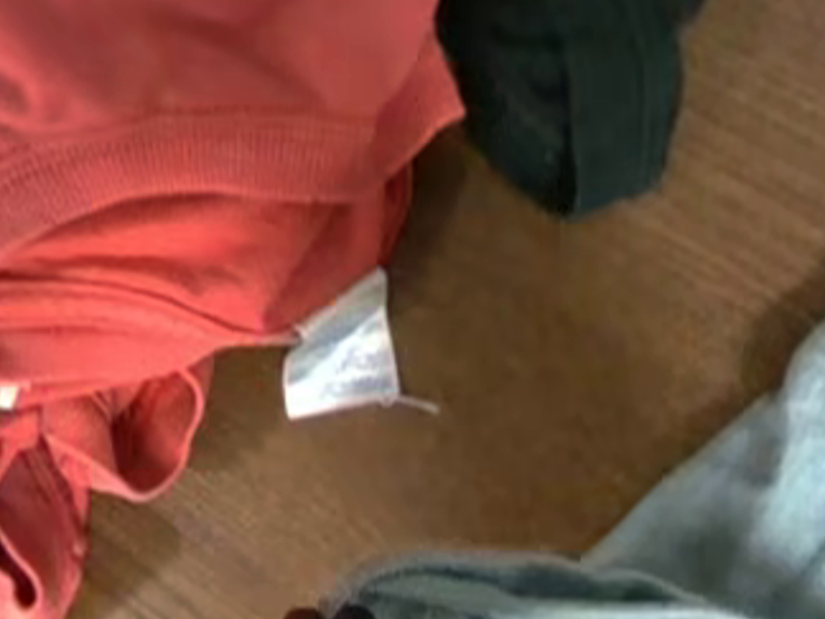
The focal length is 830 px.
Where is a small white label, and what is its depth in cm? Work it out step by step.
Location: (339, 365)
Endpoints: (291, 349), (390, 337)
Size in the image = sqrt((390 - 291)^2 + (349 - 337)^2) = 100 px
Real size: about 2.8 cm
Distance = focal length * real size / size in the image = 830 * 2.8 / 100 = 23.2 cm
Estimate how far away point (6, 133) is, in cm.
17.6
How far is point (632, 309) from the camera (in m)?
0.220
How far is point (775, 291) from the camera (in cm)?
21.3
